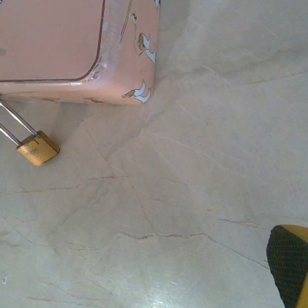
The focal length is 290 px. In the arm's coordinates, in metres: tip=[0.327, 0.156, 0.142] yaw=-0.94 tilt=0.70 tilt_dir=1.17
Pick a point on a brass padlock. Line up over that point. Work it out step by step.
Brass padlock: pixel (37, 146)
Where the gripper would land: (196, 202)
Error right in the image ≈ -0.130 m
Error up in the image ≈ 0.046 m
Image right, in the arm's axes = (cos(yaw), sin(yaw)) = (cos(-0.94), sin(-0.94)) = (0.590, -0.808)
Image up, in the arm's axes = (-sin(yaw), cos(yaw)) = (0.808, 0.590)
Move = error right * image right + error up * image up = -0.130 * (0.590, -0.808) + 0.046 * (0.808, 0.590) = (-0.040, 0.132) m
Target = tip + move = (0.327, 0.156) + (-0.040, 0.132) = (0.287, 0.288) m
Distance to move = sqrt((-0.040)^2 + 0.132^2) = 0.138 m
Already lined up (within 0.02 m)? 0.138 >= 0.02, so no
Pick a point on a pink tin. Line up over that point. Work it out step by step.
Pink tin: pixel (15, 17)
Where the gripper would land: (196, 202)
Error right in the image ≈ -0.092 m
Error up in the image ≈ 0.122 m
Image right, in the arm's axes = (cos(yaw), sin(yaw)) = (cos(-0.94), sin(-0.94)) = (0.590, -0.808)
Image up, in the arm's axes = (-sin(yaw), cos(yaw)) = (0.808, 0.590)
Move = error right * image right + error up * image up = -0.092 * (0.590, -0.808) + 0.122 * (0.808, 0.590) = (0.044, 0.146) m
Target = tip + move = (0.327, 0.156) + (0.044, 0.146) = (0.371, 0.302) m
Distance to move = sqrt(0.044^2 + 0.146^2) = 0.152 m
Already lined up (within 0.02 m)? 0.152 >= 0.02, so no
